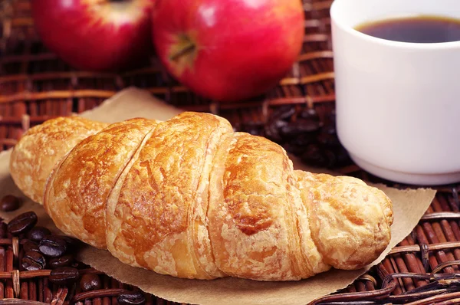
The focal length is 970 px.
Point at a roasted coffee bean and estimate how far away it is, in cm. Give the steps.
Position in the image: (22, 223)
Edge pixels: (8, 231), (36, 214)
Span in pixels = √((36 − 8)² + (231 − 214)²) = 33 px
Real span ≈ 1.3 cm
Distance = focal length × real span / span in pixels = 970 × 1.3 / 33 = 38.2 cm
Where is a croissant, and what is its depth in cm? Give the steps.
Position in the image: (197, 198)
Edge pixels: (10, 161), (387, 237)
Span in pixels = √((387 − 10)² + (237 − 161)²) = 385 px
Real span ≈ 13.8 cm
Distance = focal length × real span / span in pixels = 970 × 13.8 / 385 = 34.8 cm
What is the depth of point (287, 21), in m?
0.455
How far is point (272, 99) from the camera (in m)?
0.480
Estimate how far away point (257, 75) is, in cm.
46.1
